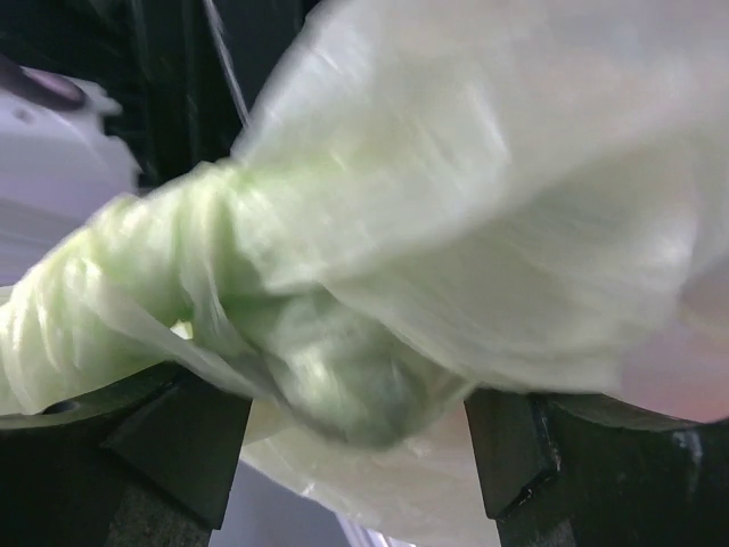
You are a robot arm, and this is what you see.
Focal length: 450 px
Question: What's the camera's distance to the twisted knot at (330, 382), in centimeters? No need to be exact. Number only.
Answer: 9

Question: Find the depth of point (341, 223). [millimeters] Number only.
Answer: 89

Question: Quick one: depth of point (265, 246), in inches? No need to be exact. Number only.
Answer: 4

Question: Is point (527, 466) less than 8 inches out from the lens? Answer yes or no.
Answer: Yes.

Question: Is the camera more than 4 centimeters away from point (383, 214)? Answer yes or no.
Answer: Yes.

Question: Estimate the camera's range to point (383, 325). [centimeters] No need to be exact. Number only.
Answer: 9

